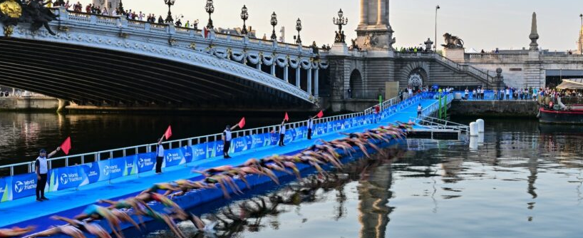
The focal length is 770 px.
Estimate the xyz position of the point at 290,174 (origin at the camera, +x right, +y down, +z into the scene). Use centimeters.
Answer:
(-5, 270, 3786)

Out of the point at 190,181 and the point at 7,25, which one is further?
the point at 7,25

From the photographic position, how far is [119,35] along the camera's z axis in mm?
56120

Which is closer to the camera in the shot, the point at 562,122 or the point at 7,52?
the point at 7,52

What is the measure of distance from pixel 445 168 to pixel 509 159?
641 cm

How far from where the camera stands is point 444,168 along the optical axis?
41.6 meters

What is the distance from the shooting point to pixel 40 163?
24736mm

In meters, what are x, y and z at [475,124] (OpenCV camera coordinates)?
(14.84, 0.43, 62.09)

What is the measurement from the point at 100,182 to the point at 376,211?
408 inches

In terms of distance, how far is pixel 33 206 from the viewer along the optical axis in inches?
956

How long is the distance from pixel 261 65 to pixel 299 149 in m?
37.0

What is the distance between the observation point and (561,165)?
42.9 metres

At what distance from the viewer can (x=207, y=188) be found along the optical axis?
2975 cm

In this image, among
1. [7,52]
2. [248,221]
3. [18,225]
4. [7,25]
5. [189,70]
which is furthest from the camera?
[189,70]

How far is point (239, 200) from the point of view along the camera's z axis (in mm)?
30568

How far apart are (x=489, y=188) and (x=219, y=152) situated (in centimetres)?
1391

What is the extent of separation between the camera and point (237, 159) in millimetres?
37852

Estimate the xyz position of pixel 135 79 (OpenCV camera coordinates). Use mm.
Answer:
(-15041, -3804, 74470)

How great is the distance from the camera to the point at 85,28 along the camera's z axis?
52.7 m

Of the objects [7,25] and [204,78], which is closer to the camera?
[7,25]

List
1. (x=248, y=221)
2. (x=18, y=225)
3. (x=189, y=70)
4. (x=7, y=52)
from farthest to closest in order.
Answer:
(x=189, y=70)
(x=7, y=52)
(x=248, y=221)
(x=18, y=225)

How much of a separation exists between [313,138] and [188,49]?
16.8m

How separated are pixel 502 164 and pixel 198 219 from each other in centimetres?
2353
